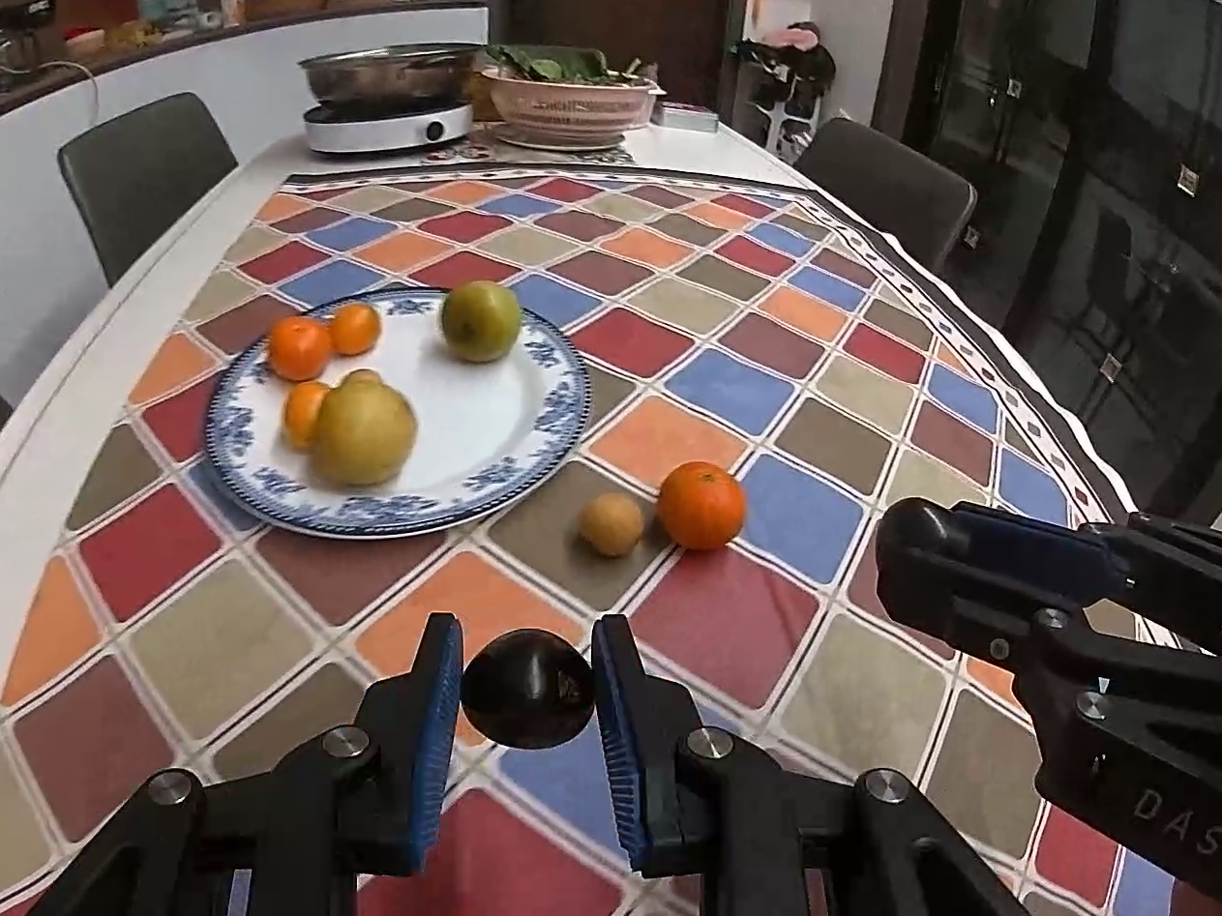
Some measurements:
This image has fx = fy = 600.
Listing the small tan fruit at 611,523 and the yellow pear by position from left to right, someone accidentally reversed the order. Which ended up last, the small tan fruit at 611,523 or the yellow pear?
The yellow pear
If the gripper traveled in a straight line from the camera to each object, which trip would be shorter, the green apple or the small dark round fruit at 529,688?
The small dark round fruit
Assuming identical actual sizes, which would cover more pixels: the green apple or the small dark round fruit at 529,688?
The small dark round fruit
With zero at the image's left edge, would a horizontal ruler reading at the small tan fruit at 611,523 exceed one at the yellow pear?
Yes
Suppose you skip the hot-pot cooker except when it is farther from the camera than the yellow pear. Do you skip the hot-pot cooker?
No
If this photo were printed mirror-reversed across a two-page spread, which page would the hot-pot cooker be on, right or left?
Right
